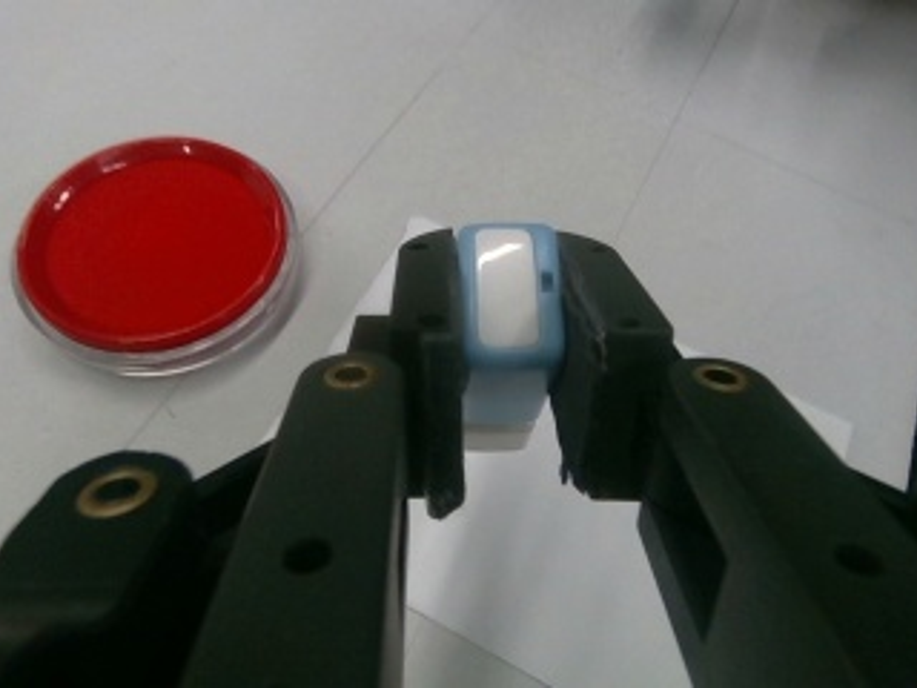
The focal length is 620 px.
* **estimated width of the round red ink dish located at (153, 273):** 7.6 centimeters
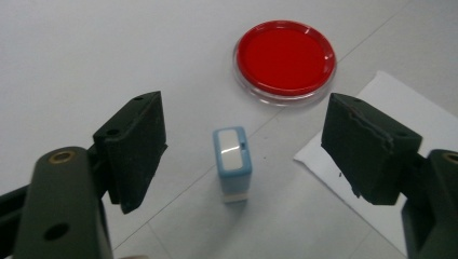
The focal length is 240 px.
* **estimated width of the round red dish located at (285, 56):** 7.4 centimeters
